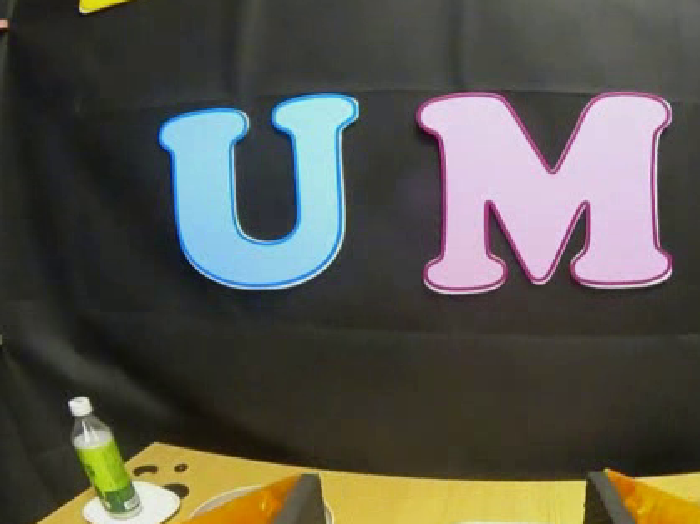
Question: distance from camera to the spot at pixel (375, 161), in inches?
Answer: It's roughly 30.7 in from the lens.

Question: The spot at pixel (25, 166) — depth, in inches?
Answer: 37.8 in.

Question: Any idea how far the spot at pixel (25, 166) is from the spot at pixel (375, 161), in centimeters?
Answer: Around 72.8 cm.

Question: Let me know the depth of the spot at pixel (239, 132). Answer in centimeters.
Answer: I'd say 82.6 cm.

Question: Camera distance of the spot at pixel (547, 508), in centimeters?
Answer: I'd estimate 63.6 cm.

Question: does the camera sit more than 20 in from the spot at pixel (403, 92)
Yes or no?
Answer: Yes.

